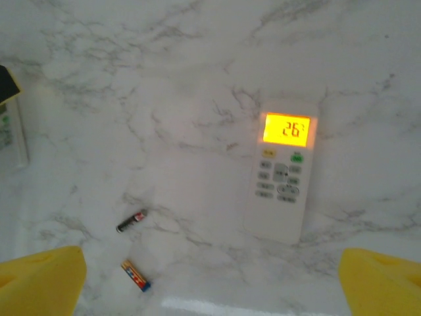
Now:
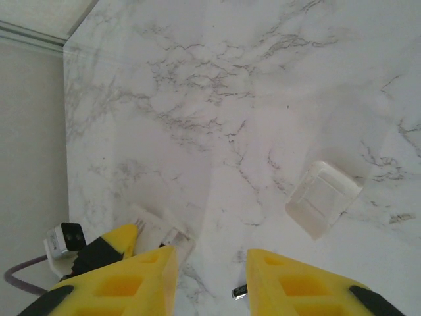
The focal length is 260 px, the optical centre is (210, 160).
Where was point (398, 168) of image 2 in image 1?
[231, 116]
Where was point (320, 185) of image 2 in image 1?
[187, 130]
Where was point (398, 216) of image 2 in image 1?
[231, 145]
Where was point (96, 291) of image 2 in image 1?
on the gripper
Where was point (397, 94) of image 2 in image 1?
[232, 71]
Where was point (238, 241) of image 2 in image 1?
[124, 185]
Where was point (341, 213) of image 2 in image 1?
[200, 148]
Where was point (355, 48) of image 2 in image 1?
[211, 41]
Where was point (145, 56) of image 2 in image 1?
[39, 25]
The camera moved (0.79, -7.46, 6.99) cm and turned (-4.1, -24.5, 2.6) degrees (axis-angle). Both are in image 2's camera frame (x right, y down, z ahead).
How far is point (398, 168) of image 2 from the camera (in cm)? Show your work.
Same point in image 1: (231, 116)
Lens distortion: small
With the camera's turn undone = (231, 116) rotated by (4.1, 24.5, -2.6) degrees = (353, 85)
Shift in y = 85 - 168 = -83 px
Pixels from centre = 85 - 160 = -75 px
Depth = (focal length × move down - pixels from centre × move ahead) / shift = (260 × (-7.46) - (-75) × 6.99) / (-83) = (-1939.6 - (-524.25)) / (-83) = -1415.35 / (-83) = 17.1 cm
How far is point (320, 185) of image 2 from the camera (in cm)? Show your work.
Same point in image 1: (187, 130)
Lens distortion: small
With the camera's turn undone = (187, 130) rotated by (4.1, 24.5, -2.6) degrees = (300, 107)
Shift in y = 107 - 185 = -78 px
Pixels from centre = 107 - 160 = -53 px
Depth = (focal length × move down - pixels from centre × move ahead) / shift = (260 × (-7.46) - (-53) × 6.99) / (-78) = (-1939.6 - (-370.47)) / (-78) = -1569.13 / (-78) = 20.1 cm
